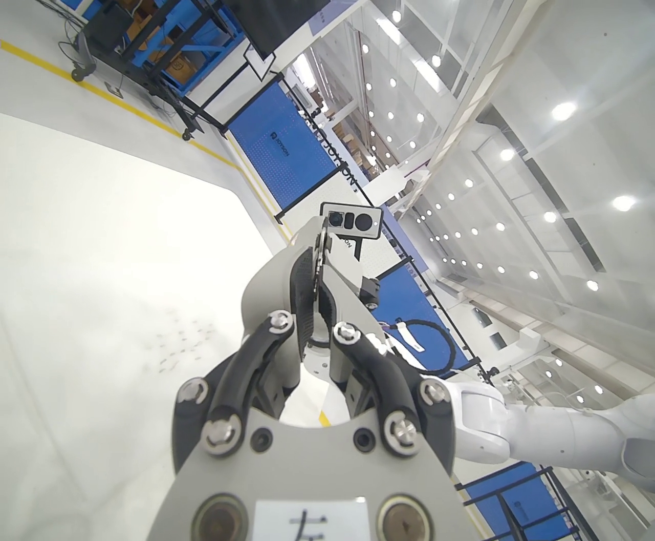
(1) Estimate depth: point <456, 279>. (in m) Digits only.
Solution: 6.53
(2) How far is point <498, 150> from where the picture was taken? (in m) Digits only.
Solution: 3.92
(3) Say the depth of point <398, 175>. (in m) Digits only.
Solution: 5.14
(4) How far are point <261, 441> and point <369, 391> from each other? (in m) Digits only.
Solution: 0.04
(5) From where the camera sits, does point <261, 441> lie nearer than point <246, 76>? Write 1 for yes and 0 for no.
Solution: 1
(6) What distance separates point <369, 391> from the camera? (in m) Digits only.
Solution: 0.08
